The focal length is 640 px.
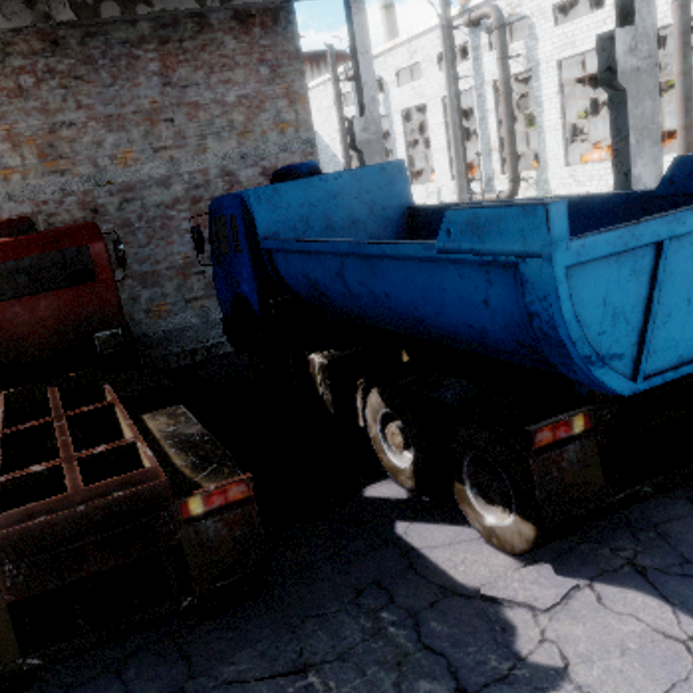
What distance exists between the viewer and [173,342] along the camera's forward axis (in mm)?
14581

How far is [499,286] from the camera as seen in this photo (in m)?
5.52

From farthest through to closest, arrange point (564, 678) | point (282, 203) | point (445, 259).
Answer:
point (282, 203)
point (445, 259)
point (564, 678)

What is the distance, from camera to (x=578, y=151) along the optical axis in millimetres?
37204

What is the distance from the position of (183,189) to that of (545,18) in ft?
85.6

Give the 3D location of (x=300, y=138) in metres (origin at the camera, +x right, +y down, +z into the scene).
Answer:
(-1.20, -5.06, 15.29)

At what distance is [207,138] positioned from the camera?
46.5 ft

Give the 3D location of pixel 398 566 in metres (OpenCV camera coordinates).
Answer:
(0.44, 2.12, 6.34)

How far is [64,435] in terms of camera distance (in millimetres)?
6198

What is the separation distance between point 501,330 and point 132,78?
36.2 feet

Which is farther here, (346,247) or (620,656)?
(346,247)

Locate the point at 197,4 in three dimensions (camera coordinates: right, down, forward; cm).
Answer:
(-318, -720, 1288)

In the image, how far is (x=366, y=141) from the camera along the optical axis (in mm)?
15315

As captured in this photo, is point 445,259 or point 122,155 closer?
point 445,259

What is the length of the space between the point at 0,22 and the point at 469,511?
469 inches

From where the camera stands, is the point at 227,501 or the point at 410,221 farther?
the point at 410,221

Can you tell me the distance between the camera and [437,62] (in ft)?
132

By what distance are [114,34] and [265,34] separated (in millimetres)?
3493

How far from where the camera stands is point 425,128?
5717 centimetres

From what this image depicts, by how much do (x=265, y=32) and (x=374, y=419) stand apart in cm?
1064

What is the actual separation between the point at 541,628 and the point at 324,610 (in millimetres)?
1768

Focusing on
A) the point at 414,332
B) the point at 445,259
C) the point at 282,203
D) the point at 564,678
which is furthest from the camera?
the point at 282,203

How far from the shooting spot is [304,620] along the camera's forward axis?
18.7 feet
